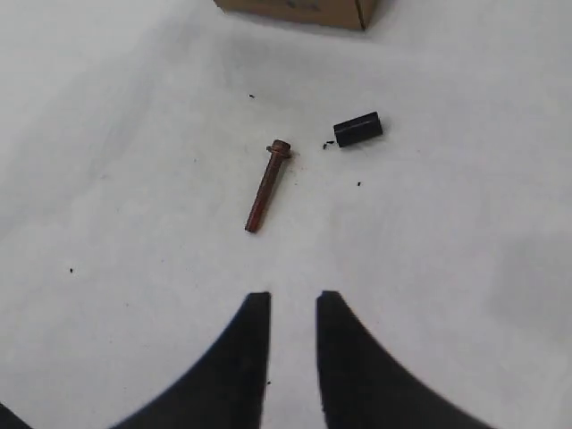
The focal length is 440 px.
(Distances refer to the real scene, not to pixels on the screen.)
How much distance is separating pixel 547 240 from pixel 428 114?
0.380 feet

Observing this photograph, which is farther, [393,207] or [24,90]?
[24,90]

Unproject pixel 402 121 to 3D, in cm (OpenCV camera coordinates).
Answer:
(8.4, -5.5, 32.5)

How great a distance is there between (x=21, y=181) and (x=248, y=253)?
0.26 meters

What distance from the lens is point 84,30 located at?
1.536 ft

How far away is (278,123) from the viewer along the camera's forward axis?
359 millimetres

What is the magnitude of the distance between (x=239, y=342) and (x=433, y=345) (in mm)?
225

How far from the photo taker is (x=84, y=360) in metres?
0.35

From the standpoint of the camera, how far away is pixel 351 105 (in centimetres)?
34.3

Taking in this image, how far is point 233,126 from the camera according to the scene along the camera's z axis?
0.37 meters

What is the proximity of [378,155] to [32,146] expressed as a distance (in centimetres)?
34.6

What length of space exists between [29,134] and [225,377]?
1.518ft

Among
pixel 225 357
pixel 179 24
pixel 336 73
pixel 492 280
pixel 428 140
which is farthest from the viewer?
pixel 179 24

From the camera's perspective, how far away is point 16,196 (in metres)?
0.43

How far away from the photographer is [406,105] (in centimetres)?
32.8

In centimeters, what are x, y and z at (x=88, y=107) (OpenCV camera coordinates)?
(-20.0, -8.7, 43.2)

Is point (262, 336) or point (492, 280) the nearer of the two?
point (262, 336)

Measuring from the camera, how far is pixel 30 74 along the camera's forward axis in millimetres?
475

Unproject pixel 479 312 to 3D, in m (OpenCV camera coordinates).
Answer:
(0.117, 0.072, 0.272)

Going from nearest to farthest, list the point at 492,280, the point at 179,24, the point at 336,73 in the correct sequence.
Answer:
1. the point at 492,280
2. the point at 336,73
3. the point at 179,24

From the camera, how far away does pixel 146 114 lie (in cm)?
40.6

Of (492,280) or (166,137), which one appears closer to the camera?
(492,280)

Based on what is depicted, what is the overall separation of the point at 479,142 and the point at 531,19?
103 mm
